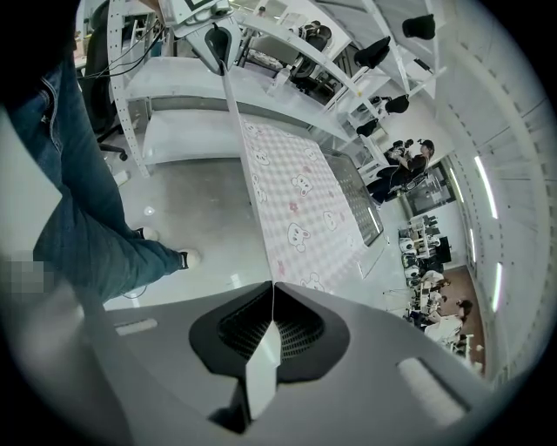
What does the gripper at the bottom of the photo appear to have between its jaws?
It appears to have a pale, thin, pointed piece between its dark jaws.
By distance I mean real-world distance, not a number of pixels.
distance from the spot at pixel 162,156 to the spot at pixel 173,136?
8.2 in
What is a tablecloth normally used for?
It is used to cover and protect or decorate the top of a table.
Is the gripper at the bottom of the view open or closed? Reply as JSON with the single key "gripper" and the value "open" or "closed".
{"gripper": "closed"}
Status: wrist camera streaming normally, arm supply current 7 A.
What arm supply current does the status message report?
7 A
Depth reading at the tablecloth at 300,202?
17.2 in
